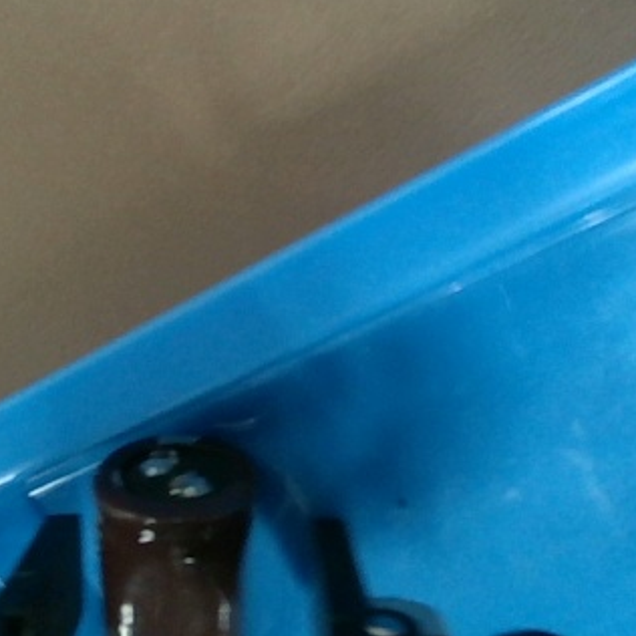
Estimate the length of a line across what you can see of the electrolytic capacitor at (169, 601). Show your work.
Actual span ~ 2.3 cm
Edge pixels: (105, 601), (240, 601)
Span in the image = 240 - 105 = 135 px
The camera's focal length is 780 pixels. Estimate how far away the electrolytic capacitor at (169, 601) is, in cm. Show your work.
Distance = focal length * actual span / span in the image = 780 * 2.3 / 135 = 13.3 cm
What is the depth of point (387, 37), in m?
0.12
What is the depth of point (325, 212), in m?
0.14
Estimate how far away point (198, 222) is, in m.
0.14
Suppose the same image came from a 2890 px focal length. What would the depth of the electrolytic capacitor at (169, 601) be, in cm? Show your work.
Distance = focal length * actual span / span in the image = 2890 * 2.3 / 135 = 49.2 cm
